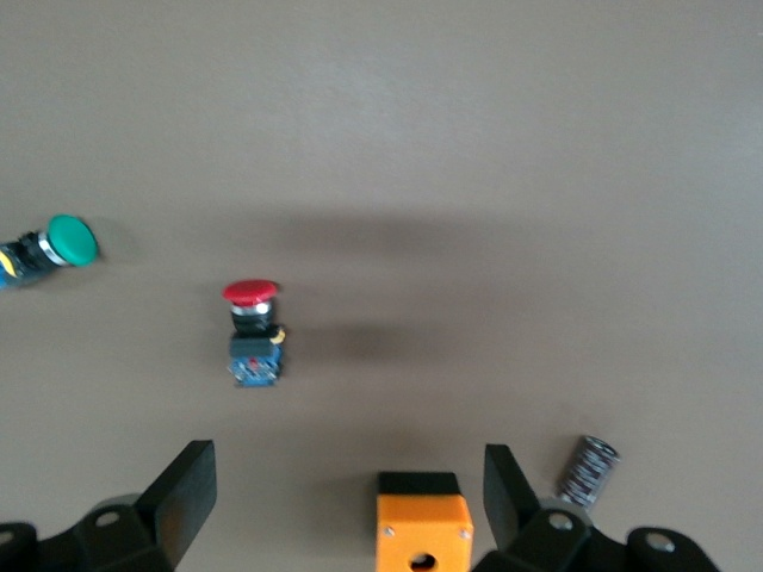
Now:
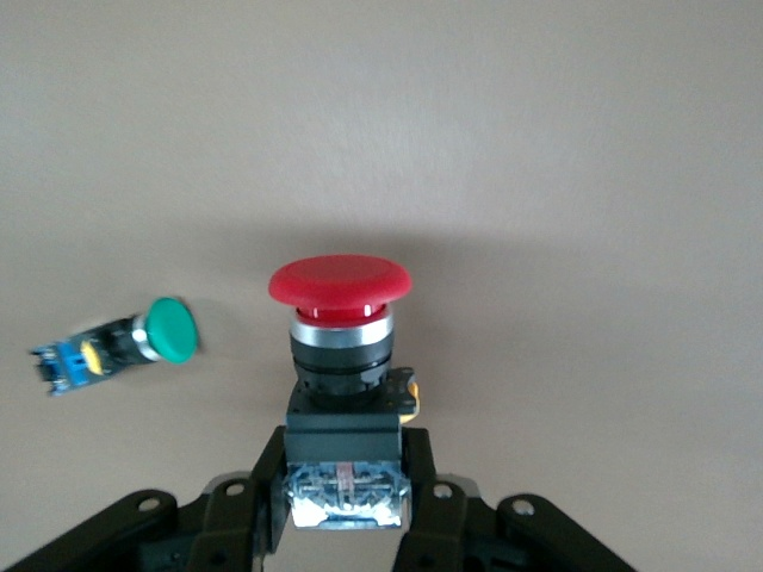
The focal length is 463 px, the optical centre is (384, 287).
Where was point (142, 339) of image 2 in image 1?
[47, 247]
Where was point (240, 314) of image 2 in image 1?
[130, 226]
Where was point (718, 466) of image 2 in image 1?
[520, 320]
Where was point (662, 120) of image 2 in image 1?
[440, 46]
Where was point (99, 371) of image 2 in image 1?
[14, 273]
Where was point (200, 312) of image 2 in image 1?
[98, 228]
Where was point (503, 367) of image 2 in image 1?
[343, 253]
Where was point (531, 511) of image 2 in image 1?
on the gripper
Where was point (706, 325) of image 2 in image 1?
[496, 209]
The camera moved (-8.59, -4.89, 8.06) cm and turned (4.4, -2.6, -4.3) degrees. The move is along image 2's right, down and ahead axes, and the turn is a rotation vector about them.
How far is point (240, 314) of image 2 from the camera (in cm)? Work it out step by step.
Match in image 1: (130, 226)
Lens distortion: small
Corrected for the turn = (130, 226) rotated by (-4.4, 2.6, 4.3) degrees = (162, 245)
Disparity in x = 162 − 240 = -78 px
Pixels from centre = 162 − 384 = -222 px
Depth = (focal length × move right − pixels from centre × move ahead) / disparity = (463 × (-8.59) − (-222) × 8.06) / (-78) = (-3977.17 − (-1789.32)) / (-78) = -2187.85 / (-78) = 28.0 cm
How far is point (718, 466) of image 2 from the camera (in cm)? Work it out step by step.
Match in image 1: (520, 320)
Lens distortion: small
Corrected for the turn = (520, 320) rotated by (-4.4, 2.6, 4.3) degrees = (540, 368)
Disparity in x = 540 − 718 = -178 px
Pixels from centre = 540 − 384 = 156 px
Depth = (focal length × move right − pixels from centre × move ahead) / disparity = (463 × (-8.59) − 156 × 8.06) / (-178) = (-3977.17 − 1257.36) / (-178) = -5234.53 / (-178) = 29.4 cm
